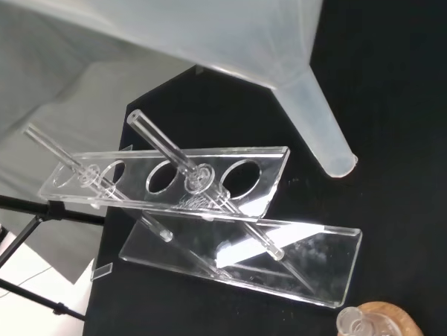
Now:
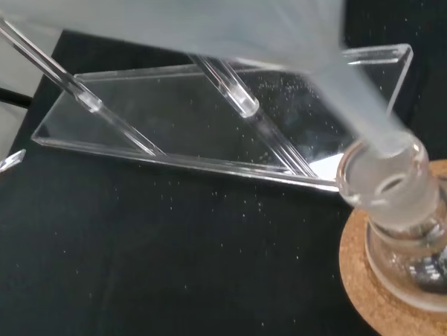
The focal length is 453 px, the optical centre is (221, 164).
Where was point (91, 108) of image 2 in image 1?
[165, 239]
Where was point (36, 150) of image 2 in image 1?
[123, 265]
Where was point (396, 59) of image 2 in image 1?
[354, 235]
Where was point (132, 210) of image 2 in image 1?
[211, 314]
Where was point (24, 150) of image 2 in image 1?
[111, 264]
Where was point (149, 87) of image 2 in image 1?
[206, 228]
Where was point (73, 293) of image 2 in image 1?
out of view
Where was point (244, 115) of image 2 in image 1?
[276, 259]
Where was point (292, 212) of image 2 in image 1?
[310, 320]
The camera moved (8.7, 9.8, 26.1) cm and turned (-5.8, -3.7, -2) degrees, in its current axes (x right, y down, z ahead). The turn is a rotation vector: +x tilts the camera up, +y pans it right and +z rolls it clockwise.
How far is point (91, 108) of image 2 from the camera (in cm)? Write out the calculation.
Same point in image 1: (165, 239)
Lens distortion: small
With the camera's turn undone = (165, 239) rotated by (5.8, 3.7, 2) degrees = (193, 191)
Shift in x = 193 - 91 = 102 px
Pixels from centre = 193 - 221 = -28 px
Depth = (focal length · move right - pixels from centre · move ahead) / shift = (453 · 8.7 - (-28) · 26.1) / 102 = (3941.1 - (-730.8)) / 102 = 4671.9 / 102 = 45.8 cm
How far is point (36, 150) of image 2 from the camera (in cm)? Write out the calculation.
Same point in image 1: (123, 265)
Lens distortion: small
With the camera's turn undone = (123, 265) rotated by (5.8, 3.7, 2) degrees = (152, 214)
Shift in x = 152 - 36 = 116 px
Pixels from centre = 152 - 221 = -69 px
Depth = (focal length · move right - pixels from centre · move ahead) / shift = (453 · 8.7 - (-69) · 26.1) / 116 = (3941.1 - (-1800.9)) / 116 = 5742 / 116 = 49.5 cm
